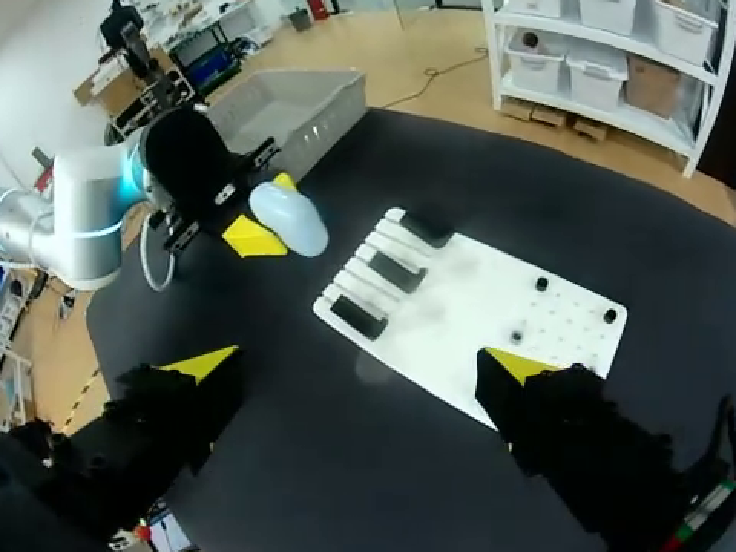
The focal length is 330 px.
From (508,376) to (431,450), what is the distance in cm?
20.6

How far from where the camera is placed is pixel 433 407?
0.901 feet

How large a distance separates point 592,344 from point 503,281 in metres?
0.112

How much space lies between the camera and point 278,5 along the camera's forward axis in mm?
3025

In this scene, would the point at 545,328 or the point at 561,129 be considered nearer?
the point at 545,328

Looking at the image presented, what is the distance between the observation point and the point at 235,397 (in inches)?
4.05

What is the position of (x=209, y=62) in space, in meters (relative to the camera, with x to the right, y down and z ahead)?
(-1.666, -2.144, 2.502)

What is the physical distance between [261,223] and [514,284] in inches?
9.42

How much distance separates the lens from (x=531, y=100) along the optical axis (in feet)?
4.511

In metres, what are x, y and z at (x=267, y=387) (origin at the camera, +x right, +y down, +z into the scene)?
(-0.109, 0.124, 0.329)

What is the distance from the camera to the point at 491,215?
350mm

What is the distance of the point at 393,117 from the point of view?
19.34 inches

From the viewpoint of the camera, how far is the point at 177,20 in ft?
6.979

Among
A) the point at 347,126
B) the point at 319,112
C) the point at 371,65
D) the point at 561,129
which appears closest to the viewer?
the point at 319,112

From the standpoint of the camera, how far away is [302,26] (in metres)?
3.056

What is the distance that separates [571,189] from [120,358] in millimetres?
714

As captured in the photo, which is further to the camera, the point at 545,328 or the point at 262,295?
the point at 262,295
